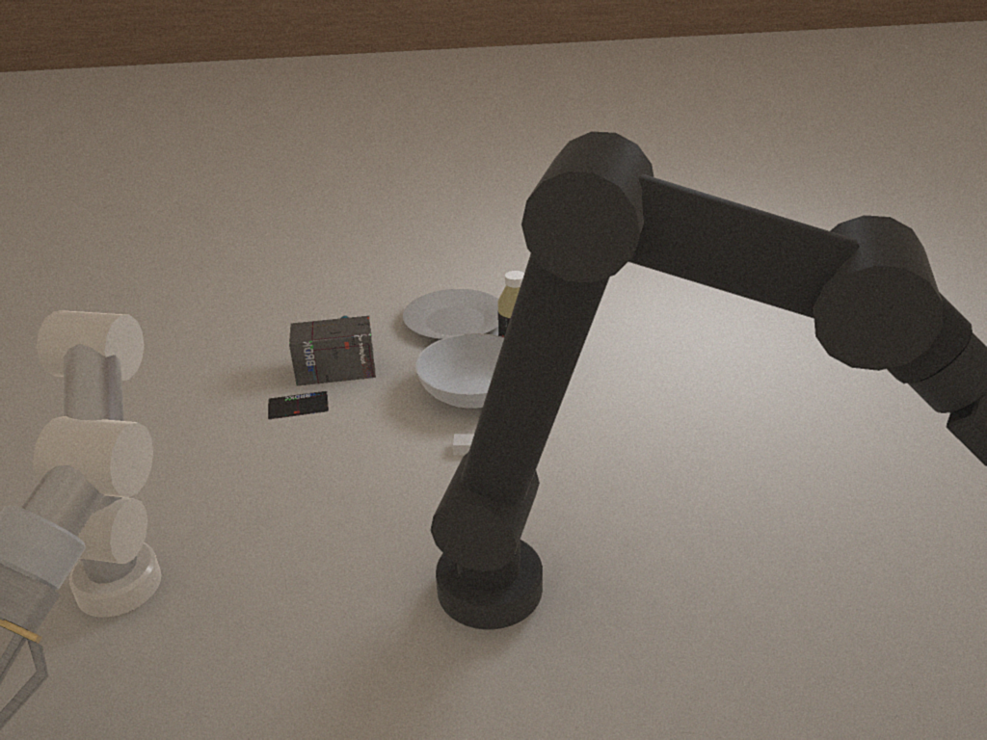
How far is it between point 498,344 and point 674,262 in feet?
2.17

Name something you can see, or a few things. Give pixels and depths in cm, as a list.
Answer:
- card (298, 405): 123.0 cm
- bowl (460, 368): 128.5 cm

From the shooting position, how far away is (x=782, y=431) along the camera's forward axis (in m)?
1.15

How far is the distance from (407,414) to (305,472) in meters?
0.17

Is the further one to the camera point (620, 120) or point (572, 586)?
point (620, 120)

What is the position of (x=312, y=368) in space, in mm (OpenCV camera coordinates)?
(-270, -2, 1261)

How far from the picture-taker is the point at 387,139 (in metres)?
2.28

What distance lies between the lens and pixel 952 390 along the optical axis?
2.102 ft

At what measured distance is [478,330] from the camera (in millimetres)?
1380

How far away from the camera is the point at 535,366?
2.330 ft

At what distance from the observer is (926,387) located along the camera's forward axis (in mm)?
651

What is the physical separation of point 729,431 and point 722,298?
1.284 ft

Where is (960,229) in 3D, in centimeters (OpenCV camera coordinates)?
(93.6, -28.1, 169.3)

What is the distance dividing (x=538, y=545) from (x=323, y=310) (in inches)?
26.69

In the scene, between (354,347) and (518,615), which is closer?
(518,615)

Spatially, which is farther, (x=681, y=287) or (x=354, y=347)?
(x=681, y=287)

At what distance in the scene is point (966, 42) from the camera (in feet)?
10.07

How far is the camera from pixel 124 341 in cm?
85.3
